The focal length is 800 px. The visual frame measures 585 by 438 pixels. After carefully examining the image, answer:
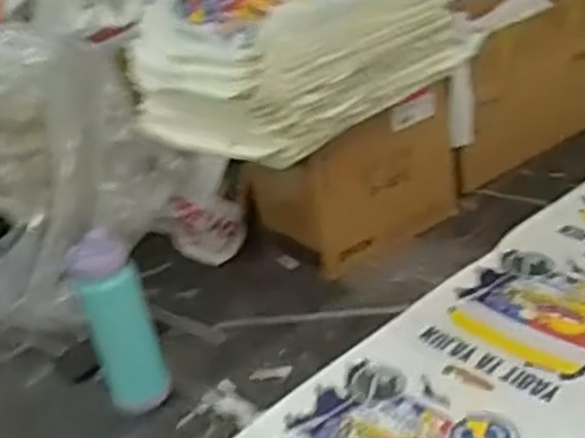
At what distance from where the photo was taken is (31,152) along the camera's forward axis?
1.482 meters

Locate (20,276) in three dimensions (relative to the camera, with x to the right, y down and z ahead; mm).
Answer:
(-465, 99, 1375)

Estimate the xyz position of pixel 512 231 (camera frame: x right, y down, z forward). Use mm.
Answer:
(390, 23, 1425)

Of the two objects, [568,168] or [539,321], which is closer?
[539,321]

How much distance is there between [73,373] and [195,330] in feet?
0.668

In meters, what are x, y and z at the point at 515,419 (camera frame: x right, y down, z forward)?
(0.285, 0.257, 1.022)

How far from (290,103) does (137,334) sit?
1.268ft

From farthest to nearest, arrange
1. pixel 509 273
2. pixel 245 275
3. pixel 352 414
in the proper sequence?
pixel 245 275, pixel 509 273, pixel 352 414

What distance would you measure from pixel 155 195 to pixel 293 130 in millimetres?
289

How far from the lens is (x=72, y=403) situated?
1.200 metres

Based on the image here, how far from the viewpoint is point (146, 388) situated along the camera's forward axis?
1.136 metres

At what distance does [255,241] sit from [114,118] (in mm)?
364

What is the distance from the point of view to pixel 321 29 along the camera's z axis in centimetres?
113.1

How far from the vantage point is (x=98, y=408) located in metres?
1.173

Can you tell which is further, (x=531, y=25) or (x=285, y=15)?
(x=531, y=25)

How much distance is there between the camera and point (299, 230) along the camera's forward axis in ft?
4.955

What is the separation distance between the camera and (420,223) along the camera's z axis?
1.493 m

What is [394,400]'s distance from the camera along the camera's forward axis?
109.3 centimetres

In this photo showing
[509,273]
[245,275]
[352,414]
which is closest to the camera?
[352,414]

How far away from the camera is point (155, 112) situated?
1.340 metres

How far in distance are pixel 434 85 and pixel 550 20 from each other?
465mm

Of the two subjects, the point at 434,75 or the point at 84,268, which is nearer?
the point at 84,268

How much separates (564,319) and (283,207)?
560 millimetres
